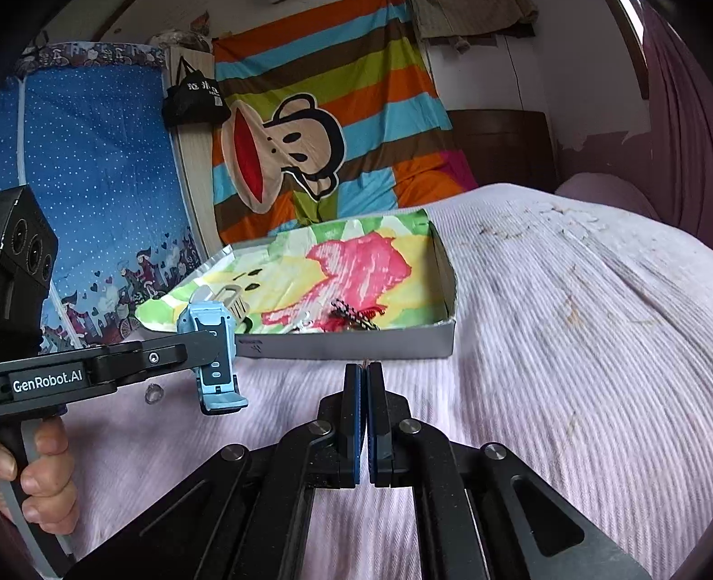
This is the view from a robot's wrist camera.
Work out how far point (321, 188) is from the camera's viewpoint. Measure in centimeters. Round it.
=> 132 centimeters.
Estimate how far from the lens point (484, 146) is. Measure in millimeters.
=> 1289 millimeters.
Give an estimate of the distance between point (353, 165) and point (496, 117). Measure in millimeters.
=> 877 millimeters.
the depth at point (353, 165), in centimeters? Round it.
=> 130 centimeters.
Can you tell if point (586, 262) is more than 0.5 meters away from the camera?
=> No.
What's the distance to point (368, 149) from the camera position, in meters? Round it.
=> 1.28 meters.
